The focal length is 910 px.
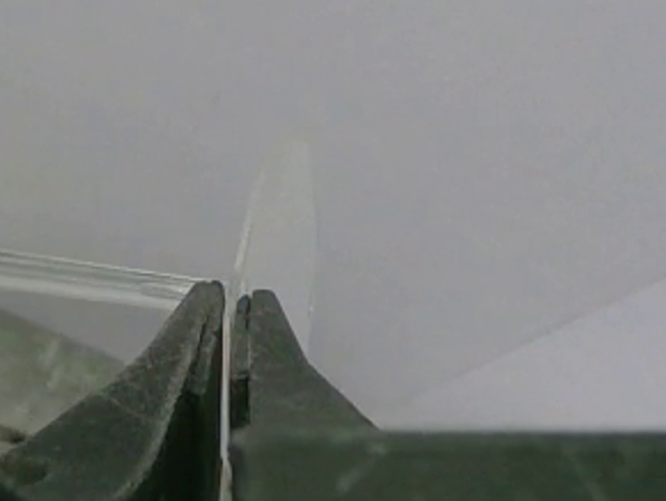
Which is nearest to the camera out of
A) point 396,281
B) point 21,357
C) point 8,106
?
point 8,106

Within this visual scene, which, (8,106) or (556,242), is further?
(556,242)

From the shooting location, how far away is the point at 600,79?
44.4cm

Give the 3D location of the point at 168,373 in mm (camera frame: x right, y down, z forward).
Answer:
(-18, 14, 101)

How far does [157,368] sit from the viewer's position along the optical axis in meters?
0.103

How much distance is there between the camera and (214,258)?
0.570 metres

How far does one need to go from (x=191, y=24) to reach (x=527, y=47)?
160 millimetres

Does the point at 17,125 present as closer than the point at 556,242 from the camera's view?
Yes

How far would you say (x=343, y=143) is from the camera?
48.6 cm

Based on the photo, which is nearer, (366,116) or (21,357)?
(366,116)

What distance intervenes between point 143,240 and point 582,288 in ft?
0.893

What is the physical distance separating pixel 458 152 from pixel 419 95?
0.151ft

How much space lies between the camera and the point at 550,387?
0.579 metres

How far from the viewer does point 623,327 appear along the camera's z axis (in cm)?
55.7

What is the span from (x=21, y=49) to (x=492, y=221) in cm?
27.6

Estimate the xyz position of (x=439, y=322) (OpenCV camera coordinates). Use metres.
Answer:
(0.069, 0.047, 0.605)

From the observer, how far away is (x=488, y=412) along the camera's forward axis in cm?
60.8

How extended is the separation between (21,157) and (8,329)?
167mm

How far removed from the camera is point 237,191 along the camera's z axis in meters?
0.520

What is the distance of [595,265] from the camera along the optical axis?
550mm

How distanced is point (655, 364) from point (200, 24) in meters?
0.319

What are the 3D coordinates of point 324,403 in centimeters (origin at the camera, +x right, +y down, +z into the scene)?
(-0.1, 1.6, 9.4)

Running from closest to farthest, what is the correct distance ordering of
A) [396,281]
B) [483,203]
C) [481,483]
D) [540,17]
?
1. [481,483]
2. [540,17]
3. [483,203]
4. [396,281]
